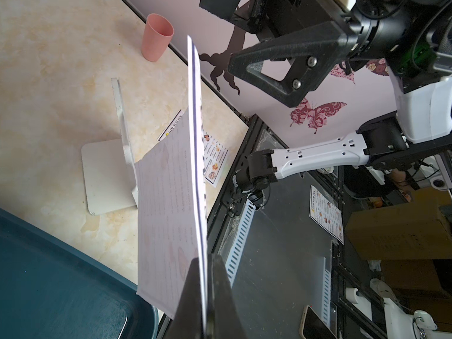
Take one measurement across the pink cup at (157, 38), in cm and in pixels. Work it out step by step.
Real size ≈ 7.6 cm
Edge pixels: (143, 35), (169, 41)
Apparent size = √((169 − 143)² + (41 − 35)²) = 27 px
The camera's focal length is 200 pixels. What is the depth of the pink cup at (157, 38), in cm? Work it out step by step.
Depth = focal length × real size ÷ apparent size = 200 × 7.6 ÷ 27 = 56.3 cm
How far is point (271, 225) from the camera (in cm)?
64.0
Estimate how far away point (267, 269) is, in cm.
56.8
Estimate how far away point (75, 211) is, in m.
0.387
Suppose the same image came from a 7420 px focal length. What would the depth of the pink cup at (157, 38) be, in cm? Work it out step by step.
Depth = focal length × real size ÷ apparent size = 7420 × 7.6 ÷ 27 = 2088.6 cm
